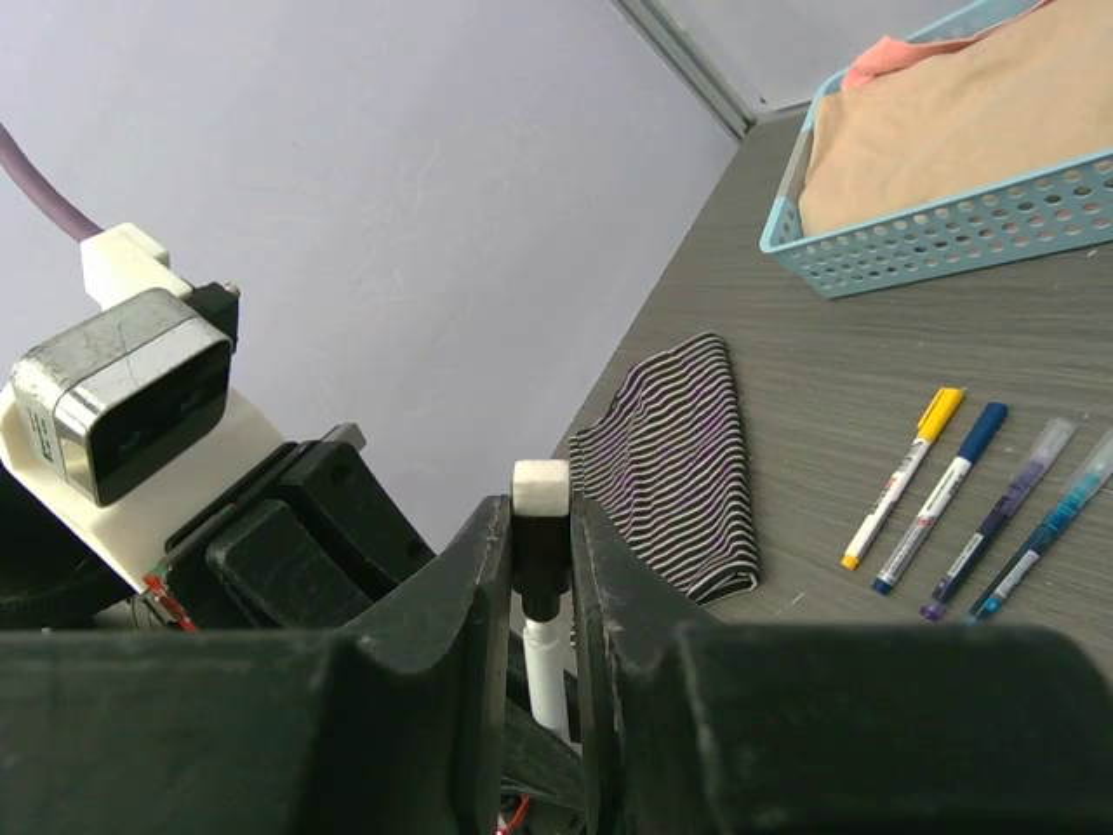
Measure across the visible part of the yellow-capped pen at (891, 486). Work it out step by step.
True size ≈ 13.9 cm
Edges: (843, 563), (954, 388)
Apparent size = sqrt((954 - 843)^2 + (563 - 388)^2) = 207 px
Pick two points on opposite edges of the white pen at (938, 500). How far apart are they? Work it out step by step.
True size ≈ 14.0 cm
Edges: (880, 591), (1001, 404)
Apparent size = sqrt((1001 - 880)^2 + (591 - 404)^2) = 223 px
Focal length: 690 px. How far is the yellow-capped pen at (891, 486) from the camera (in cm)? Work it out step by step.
Depth = focal length * true size / apparent size = 690 * 13.9 / 207 = 46.3 cm
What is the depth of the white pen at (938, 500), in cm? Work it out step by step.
Depth = focal length * true size / apparent size = 690 * 14.0 / 223 = 43.3 cm
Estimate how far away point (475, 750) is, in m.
0.073
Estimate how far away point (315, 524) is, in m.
0.193
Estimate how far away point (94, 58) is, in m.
0.611
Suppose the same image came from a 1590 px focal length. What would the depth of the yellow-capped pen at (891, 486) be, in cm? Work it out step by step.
Depth = focal length * true size / apparent size = 1590 * 13.9 / 207 = 106.8 cm
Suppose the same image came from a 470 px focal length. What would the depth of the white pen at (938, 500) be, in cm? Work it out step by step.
Depth = focal length * true size / apparent size = 470 * 14.0 / 223 = 29.5 cm
